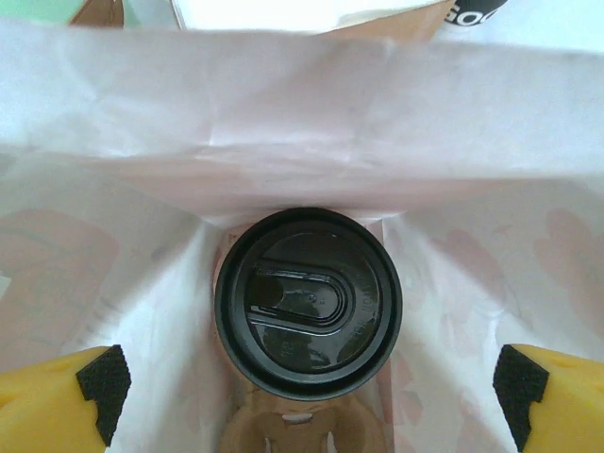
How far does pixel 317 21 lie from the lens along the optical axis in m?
0.272

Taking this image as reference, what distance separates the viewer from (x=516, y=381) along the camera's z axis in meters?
0.085

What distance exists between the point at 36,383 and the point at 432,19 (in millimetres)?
332

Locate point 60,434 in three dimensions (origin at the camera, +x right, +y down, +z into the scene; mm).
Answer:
(-47, 41, 72)

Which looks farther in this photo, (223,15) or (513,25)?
(513,25)

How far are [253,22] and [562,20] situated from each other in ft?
0.972

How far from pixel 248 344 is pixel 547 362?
111 mm

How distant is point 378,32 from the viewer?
0.939ft

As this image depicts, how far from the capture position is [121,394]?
93mm

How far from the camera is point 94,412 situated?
8.2 centimetres

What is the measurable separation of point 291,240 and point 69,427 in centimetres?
10.7

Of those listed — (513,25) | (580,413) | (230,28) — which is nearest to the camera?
(580,413)

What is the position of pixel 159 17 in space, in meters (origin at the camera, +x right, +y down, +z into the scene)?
(-0.114, -0.167, 0.294)

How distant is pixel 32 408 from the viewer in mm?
65

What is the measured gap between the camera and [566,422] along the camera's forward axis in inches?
2.72

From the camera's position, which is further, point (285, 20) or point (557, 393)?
point (285, 20)

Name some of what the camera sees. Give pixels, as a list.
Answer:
- takeout coffee [307,302]

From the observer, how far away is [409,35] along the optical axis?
302 millimetres
